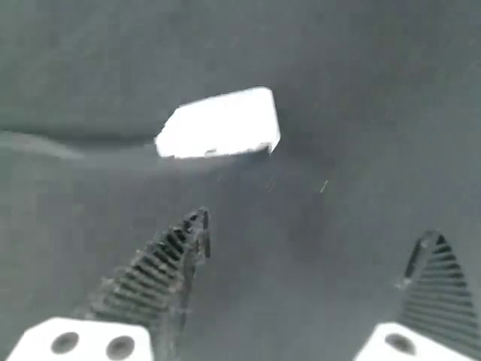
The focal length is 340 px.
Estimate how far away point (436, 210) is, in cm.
22.1
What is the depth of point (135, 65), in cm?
17.0
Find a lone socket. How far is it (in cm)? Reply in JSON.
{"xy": [218, 124], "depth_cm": 17.8}
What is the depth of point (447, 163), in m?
0.21
